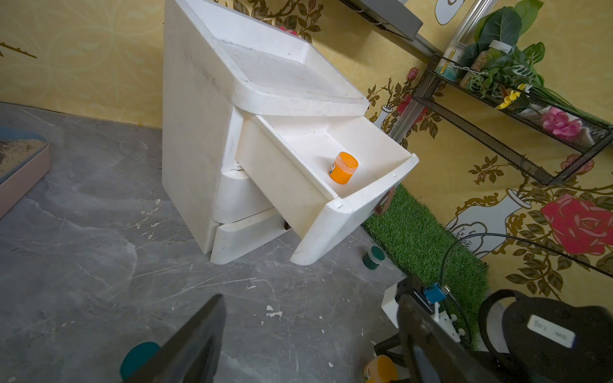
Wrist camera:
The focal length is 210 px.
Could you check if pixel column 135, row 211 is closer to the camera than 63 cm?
Yes.
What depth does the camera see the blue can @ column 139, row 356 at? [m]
About 0.200 m from the camera.
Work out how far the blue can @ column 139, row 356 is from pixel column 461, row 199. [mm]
Around 837 mm.
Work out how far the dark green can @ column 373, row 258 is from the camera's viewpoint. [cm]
The camera is 43.5 cm from the dark green can @ column 373, row 258.
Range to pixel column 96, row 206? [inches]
The depth is 12.4 in.
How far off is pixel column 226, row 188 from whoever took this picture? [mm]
About 258 mm from the camera.
